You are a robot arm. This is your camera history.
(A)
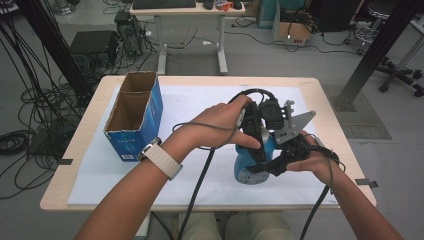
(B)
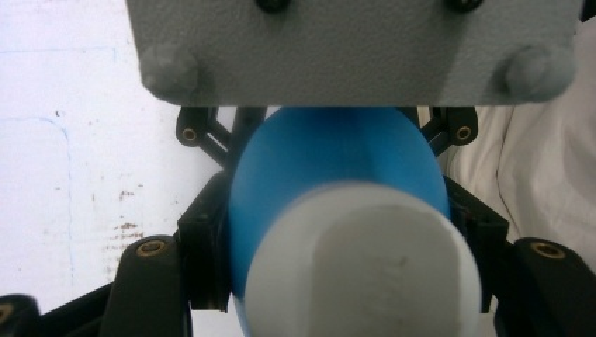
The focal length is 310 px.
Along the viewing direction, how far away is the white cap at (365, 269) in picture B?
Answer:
about 56 mm
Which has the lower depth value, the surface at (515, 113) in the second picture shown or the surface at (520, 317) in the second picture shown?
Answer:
the surface at (520, 317) in the second picture shown
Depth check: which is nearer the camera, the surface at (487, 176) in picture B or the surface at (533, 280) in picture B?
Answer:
the surface at (533, 280) in picture B
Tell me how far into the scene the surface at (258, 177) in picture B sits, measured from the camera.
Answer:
about 79 mm
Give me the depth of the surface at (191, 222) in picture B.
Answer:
about 75 mm
